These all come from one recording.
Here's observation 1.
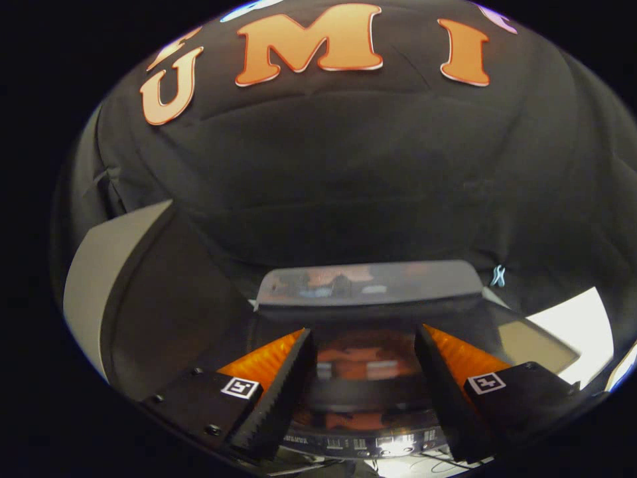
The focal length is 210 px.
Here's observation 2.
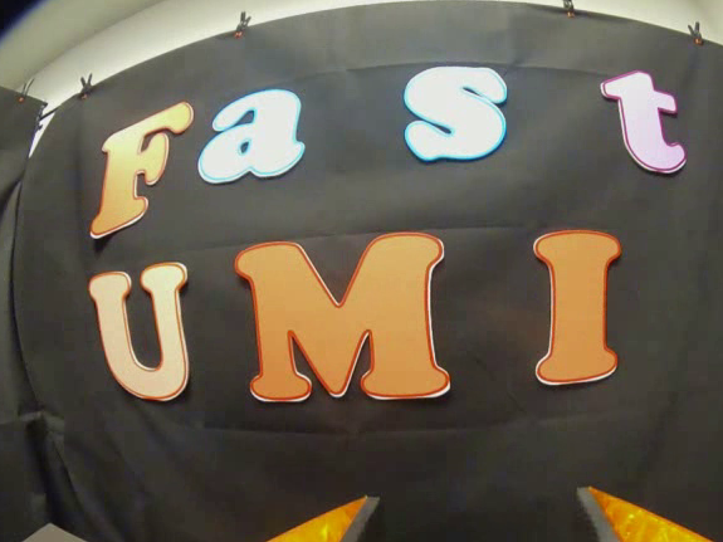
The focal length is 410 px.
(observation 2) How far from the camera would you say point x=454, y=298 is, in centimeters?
66.3 centimetres
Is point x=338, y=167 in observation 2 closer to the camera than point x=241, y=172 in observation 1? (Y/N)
N
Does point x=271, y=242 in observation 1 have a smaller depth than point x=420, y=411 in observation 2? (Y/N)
N
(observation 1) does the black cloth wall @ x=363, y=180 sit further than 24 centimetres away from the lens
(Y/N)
Y
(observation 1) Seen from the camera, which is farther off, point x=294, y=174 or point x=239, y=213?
point x=239, y=213
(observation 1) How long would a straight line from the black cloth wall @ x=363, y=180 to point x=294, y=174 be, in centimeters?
20.1 centimetres
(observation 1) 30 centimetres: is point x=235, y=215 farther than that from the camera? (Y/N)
Y
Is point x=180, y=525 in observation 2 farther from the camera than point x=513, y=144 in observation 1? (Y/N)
Y
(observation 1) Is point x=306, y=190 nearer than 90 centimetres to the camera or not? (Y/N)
Y
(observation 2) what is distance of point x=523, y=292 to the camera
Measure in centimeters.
64.8 centimetres
